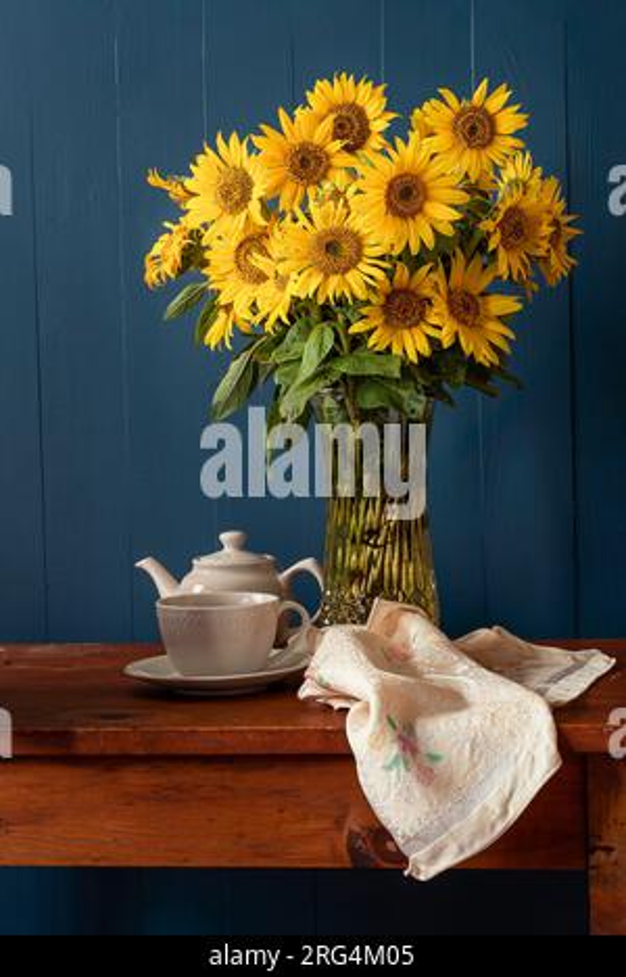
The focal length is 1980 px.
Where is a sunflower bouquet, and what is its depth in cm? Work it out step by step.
Pixel: (368, 282)
Edges: (343, 621), (380, 86)
Size in pixels = sqrt((380 - 343)**2 + (621 - 86)**2) = 536 px
Real size ~ 45.7 cm
Depth = focal length * real size / size in pixels = 1980 * 45.7 / 536 = 168.8 cm
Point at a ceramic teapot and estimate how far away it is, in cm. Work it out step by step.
Pixel: (232, 573)
Edges: (138, 568), (320, 570)
Size in pixels = sqrt((320 - 138)**2 + (570 - 568)**2) = 182 px
Real size ~ 16.4 cm
Depth = focal length * real size / size in pixels = 1980 * 16.4 / 182 = 178.4 cm
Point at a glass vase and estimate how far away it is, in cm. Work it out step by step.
Pixel: (376, 516)
Edges: (366, 621), (376, 412)
Size in pixels = sqrt((376 - 366)**2 + (621 - 412)**2) = 209 px
Real size ~ 18.2 cm
Depth = focal length * real size / size in pixels = 1980 * 18.2 / 209 = 172.4 cm
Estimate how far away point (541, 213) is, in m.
1.695
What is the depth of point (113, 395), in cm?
205.6
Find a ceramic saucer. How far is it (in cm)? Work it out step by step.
Pixel: (213, 683)
Edges: (124, 673), (303, 671)
Size in pixels = sqrt((303 - 124)**2 + (673 - 671)**2) = 179 px
Real size ~ 14.7 cm
Depth = focal length * real size / size in pixels = 1980 * 14.7 / 179 = 162.6 cm
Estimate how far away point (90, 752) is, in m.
1.515
